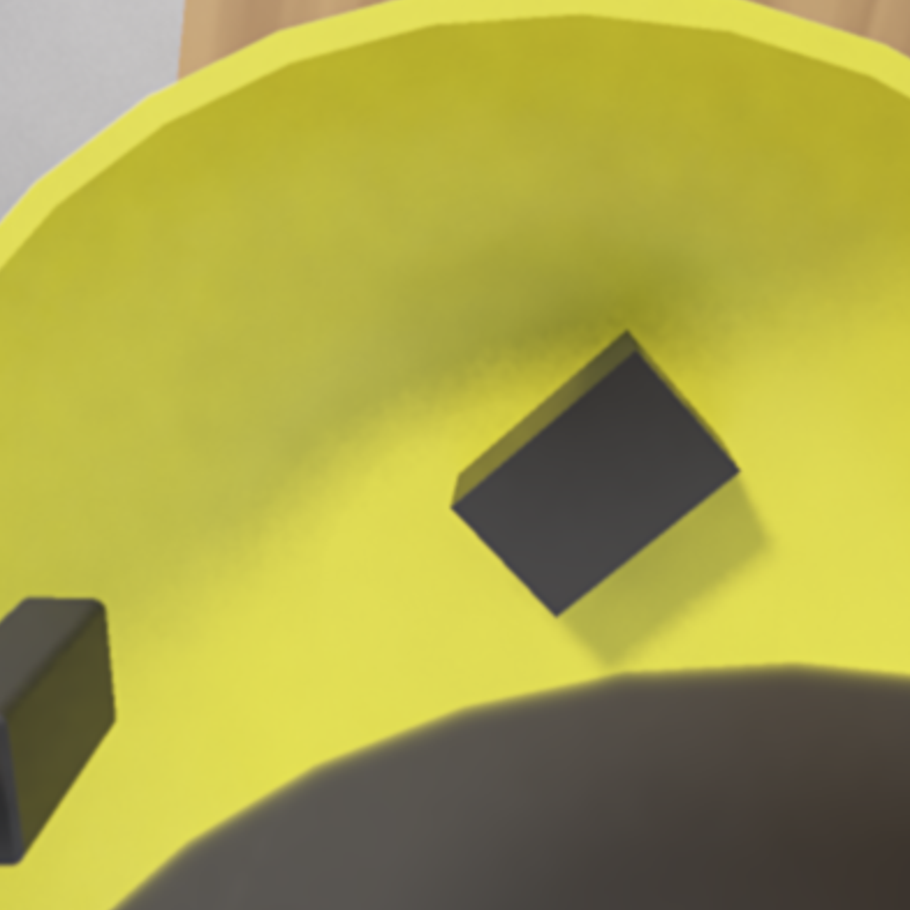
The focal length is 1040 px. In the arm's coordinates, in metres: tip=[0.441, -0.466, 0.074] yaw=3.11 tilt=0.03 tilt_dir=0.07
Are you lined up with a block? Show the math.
Block: at (591, 475)
Going straight down, the gripper lands at: (581, 511)
Error right in the image ≈ 0.002 m
Error up in the image ≈ 0.006 m
Image right, in the arm's axes = (cos(yaw), sin(yaw)) = (cos(3.11), sin(3.11)) = (-1.000, 0.032)
Image up, in the arm's axes = (-sin(yaw), cos(yaw)) = (-0.032, -1.000)
Move = error right × image right + error up × image up = 0.002 × (-1.000, 0.032) + 0.006 × (-0.032, -1.000) = (-0.002, -0.006) m
Target = tip + move = (0.441, -0.466) + (-0.002, -0.006) = (0.439, -0.472) m
Length of the move = √((-0.002)² + (-0.006)²) = 0.006 m
Lined up (within 0.02 m)? 0.006 < 0.02, so yes
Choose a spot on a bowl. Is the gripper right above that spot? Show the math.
Bowl: at (420, 295)
Going straight down, the gripper lands at: (581, 511)
Error right in the image ≈ -0.023 m
Error up in the image ≈ 0.028 m
Image right, in the arm's axes = (cos(yaw), sin(yaw)) = (cos(3.11), sin(3.11)) = (-1.000, 0.032)
Image up, in the arm's axes = (-sin(yaw), cos(yaw)) = (-0.032, -1.000)
Move = error right × image right + error up × image up = -0.023 × (-1.000, 0.032) + 0.028 × (-0.032, -1.000) = (0.022, -0.029) m
Target = tip + move = (0.441, -0.466) + (0.022, -0.029) = (0.463, -0.495) m
Length of the move = √(0.022² + (-0.029)²) = 0.036 m
Lined up (within 0.02 m)? 0.036 ≥ 0.02, so no
